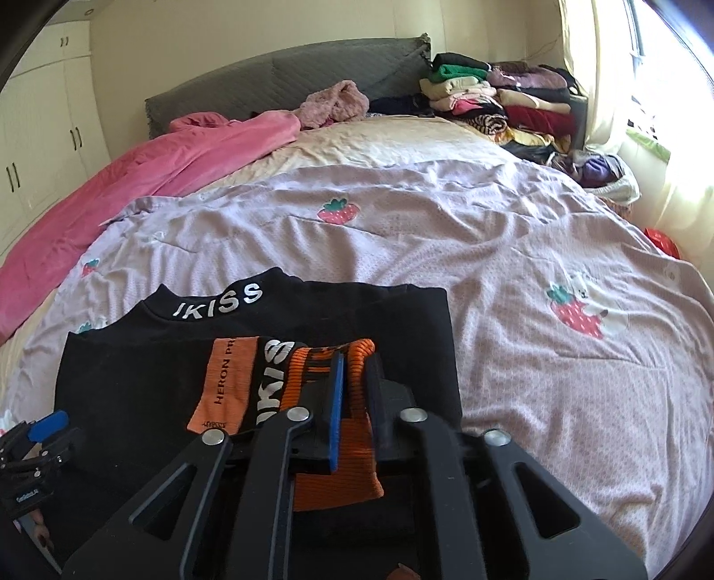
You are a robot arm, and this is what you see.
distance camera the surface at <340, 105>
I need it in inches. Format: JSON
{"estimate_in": 49}

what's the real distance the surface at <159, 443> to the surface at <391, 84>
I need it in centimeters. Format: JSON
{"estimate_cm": 198}

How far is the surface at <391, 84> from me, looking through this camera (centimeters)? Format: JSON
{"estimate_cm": 140}

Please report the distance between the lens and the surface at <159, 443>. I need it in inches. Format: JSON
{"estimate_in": 5}

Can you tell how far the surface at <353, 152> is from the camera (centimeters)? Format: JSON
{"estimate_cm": 67}

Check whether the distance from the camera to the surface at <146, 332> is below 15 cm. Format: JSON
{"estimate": false}

